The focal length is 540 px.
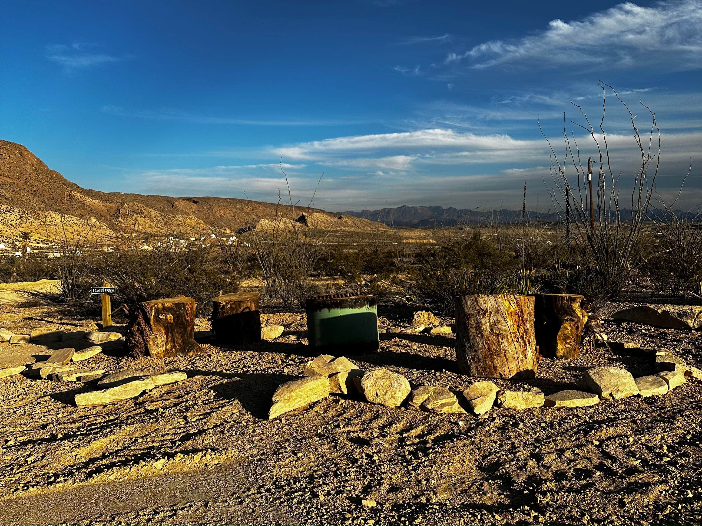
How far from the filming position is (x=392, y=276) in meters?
12.8

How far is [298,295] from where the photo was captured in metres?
11.1

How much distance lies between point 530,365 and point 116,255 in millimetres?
10202

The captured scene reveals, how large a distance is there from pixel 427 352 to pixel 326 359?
1.62 metres

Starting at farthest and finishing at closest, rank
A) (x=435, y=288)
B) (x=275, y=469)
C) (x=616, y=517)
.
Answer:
(x=435, y=288)
(x=275, y=469)
(x=616, y=517)

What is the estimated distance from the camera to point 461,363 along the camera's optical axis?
538 cm

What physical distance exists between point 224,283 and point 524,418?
7.87m

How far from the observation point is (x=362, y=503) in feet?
9.57

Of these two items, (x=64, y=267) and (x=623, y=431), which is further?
(x=64, y=267)

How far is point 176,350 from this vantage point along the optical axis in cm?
682

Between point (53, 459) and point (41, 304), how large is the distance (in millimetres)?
11269

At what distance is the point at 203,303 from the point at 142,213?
53.7 metres

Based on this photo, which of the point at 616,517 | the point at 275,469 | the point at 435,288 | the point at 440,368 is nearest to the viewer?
the point at 616,517

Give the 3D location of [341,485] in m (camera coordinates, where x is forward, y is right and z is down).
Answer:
(3.15, -0.05, 1.31)

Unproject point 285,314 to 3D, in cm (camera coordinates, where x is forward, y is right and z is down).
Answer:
(966, -117, 92)

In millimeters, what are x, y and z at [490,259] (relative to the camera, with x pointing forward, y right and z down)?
(11406, 2960, -79)

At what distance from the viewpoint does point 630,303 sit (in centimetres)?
940

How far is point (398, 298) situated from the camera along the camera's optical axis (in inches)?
398

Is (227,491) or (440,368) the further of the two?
(440,368)

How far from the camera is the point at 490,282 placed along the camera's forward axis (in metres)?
8.88

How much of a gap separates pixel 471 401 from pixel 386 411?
2.28 feet

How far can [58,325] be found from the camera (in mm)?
10141

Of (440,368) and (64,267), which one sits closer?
(440,368)
